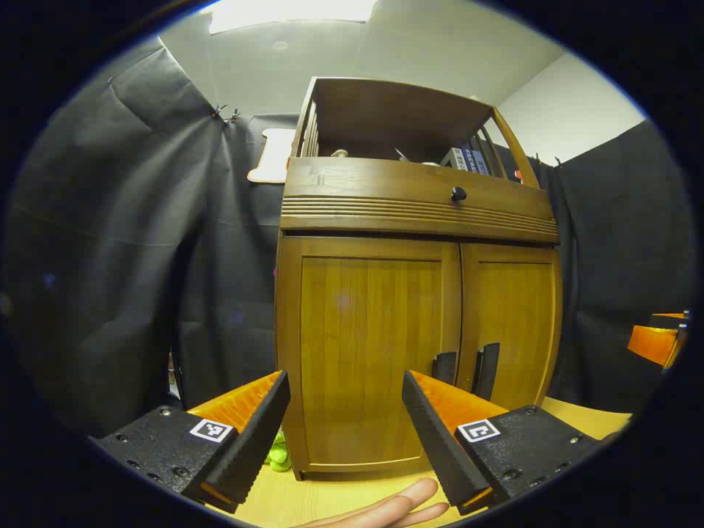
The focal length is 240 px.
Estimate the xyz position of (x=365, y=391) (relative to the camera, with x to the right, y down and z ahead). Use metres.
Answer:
(0.021, 0.213, 0.299)

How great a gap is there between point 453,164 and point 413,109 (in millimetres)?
241

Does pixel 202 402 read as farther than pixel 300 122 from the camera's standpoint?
Yes

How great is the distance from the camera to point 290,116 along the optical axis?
781 mm

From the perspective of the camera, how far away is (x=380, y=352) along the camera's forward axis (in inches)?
12.25

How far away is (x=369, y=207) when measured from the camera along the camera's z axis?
335 millimetres

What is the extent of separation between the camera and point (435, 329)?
12.76 inches

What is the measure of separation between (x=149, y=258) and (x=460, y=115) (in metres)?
1.01

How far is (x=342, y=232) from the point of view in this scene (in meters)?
0.33

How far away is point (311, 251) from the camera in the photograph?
31.9 cm

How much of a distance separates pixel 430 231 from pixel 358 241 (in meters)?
0.11

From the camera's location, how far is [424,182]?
1.162 ft

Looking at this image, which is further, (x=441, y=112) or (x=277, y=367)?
(x=441, y=112)

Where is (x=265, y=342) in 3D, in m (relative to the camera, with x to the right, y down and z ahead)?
(-0.269, 0.277, 0.655)

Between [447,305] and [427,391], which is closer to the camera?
[427,391]

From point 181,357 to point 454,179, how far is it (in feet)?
2.74

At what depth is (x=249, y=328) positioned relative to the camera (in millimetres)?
654

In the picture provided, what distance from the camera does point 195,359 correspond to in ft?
1.74

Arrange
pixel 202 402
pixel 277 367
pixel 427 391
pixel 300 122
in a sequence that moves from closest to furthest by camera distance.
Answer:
pixel 427 391 → pixel 277 367 → pixel 300 122 → pixel 202 402

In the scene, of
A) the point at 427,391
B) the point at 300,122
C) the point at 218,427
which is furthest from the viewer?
the point at 300,122

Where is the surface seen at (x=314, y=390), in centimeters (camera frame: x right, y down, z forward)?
(-5.3, 20.8, 29.2)

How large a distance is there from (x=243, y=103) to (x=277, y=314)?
117.5 cm

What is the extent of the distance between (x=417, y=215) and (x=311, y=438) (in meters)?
0.44
